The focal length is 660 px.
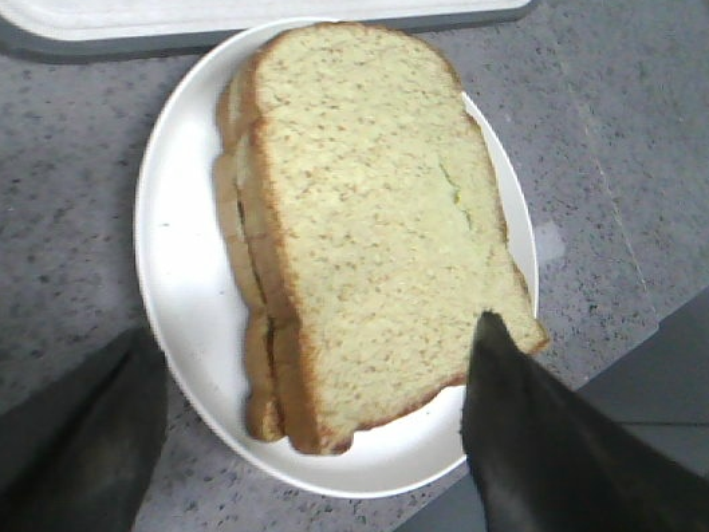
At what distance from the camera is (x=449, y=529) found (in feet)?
0.907

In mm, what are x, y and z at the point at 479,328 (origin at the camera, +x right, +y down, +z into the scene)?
(22, 11, 120)

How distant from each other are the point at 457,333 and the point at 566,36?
0.781 ft

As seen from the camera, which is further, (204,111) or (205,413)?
(204,111)

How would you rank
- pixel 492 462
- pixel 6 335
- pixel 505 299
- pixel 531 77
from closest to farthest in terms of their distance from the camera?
pixel 492 462 → pixel 6 335 → pixel 505 299 → pixel 531 77

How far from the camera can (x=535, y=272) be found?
0.304 metres

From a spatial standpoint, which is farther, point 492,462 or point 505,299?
point 505,299

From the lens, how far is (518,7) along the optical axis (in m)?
0.360

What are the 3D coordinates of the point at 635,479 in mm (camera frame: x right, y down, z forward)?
(31, 23, 75)

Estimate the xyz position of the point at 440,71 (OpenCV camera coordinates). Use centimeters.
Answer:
(3.4, -7.8, 26.1)

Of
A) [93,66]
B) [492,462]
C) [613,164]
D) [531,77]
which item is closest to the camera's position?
[492,462]

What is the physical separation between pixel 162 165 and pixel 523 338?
0.502 feet

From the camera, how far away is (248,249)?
220 mm

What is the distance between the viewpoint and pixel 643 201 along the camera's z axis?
0.404m

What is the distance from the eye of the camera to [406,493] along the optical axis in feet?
0.873

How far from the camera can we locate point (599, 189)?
38.2 cm

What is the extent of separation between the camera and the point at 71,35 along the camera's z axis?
0.216 m

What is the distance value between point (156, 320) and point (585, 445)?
14.4 centimetres

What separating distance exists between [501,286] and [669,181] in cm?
22.6

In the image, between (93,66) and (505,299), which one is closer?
(93,66)

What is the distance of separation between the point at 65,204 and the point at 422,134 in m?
0.129

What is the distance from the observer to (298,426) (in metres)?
0.212
